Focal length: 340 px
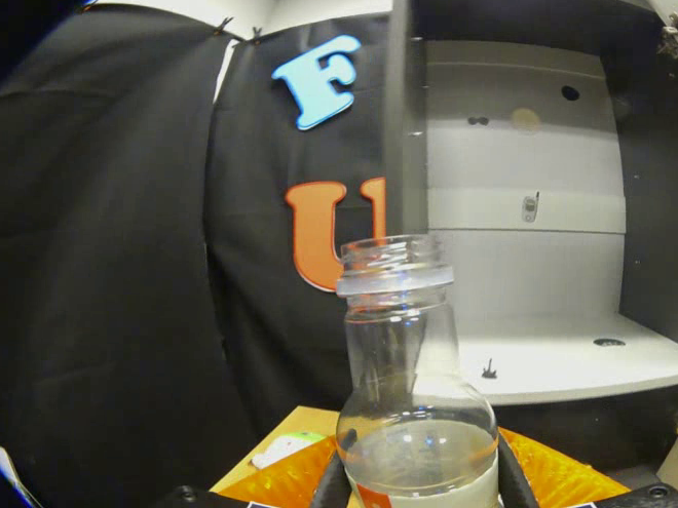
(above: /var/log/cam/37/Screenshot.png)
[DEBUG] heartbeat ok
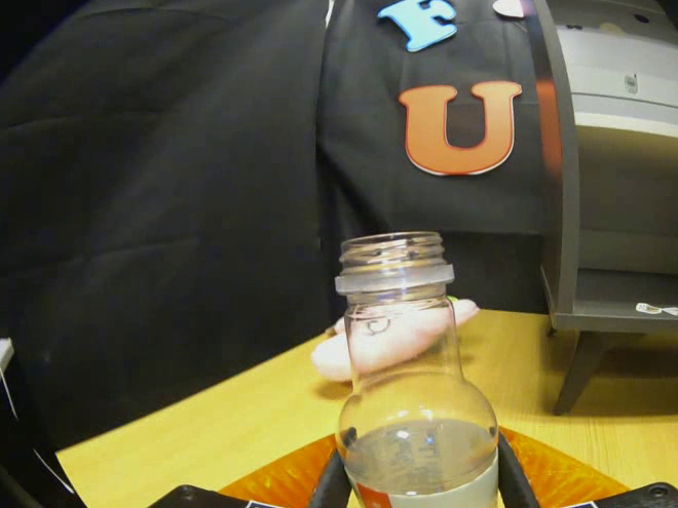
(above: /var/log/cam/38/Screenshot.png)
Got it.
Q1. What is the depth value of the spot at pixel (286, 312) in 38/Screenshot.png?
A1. 80.3cm

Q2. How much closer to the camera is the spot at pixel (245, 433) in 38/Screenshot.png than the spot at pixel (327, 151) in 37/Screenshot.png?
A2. 49.2cm

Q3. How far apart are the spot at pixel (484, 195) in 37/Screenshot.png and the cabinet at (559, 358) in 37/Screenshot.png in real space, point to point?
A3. 30.8cm

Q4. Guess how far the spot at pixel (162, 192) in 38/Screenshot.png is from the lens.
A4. 62.4cm

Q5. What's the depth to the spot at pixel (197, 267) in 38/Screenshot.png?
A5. 67.7cm

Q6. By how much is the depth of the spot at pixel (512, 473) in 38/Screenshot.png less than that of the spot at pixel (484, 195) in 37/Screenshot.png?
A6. 39.7cm

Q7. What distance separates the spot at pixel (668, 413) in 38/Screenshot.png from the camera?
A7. 17.1cm

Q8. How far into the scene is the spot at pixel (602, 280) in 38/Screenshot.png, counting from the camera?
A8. 32.2cm

